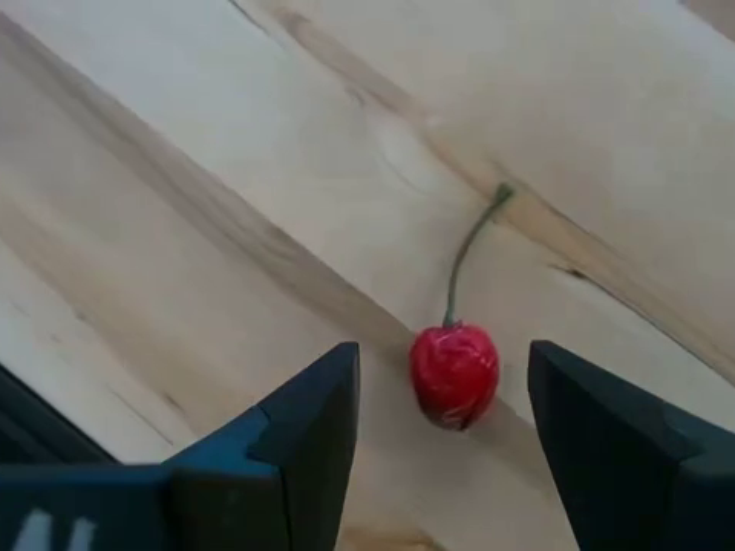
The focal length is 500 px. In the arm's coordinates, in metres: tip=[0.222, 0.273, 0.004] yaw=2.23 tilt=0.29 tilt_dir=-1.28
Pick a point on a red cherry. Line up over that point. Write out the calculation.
Red cherry: at (452, 351)
Where the gripper would land: (450, 359)
Error right in the image ≈ 0.000 m
Error up in the image ≈ 0.001 m
Image right, in the arm's axes = (cos(yaw), sin(yaw)) = (cos(2.23), sin(2.23)) = (-0.612, 0.790)
Image up, in the arm's axes = (-sin(yaw), cos(yaw)) = (-0.790, -0.612)
Move = error right × image right + error up × image up = 0.000 × (-0.612, 0.790) + 0.001 × (-0.790, -0.612) = (-0.001, -0.001) m
Goal = tip + move = (0.222, 0.273) + (-0.001, -0.001) = (0.221, 0.272) m
Distance to move = √((-0.001)² + (-0.001)²) = 0.001 m
Lined up to begin with (within 0.02 m)? 0.001 < 0.02, so yes
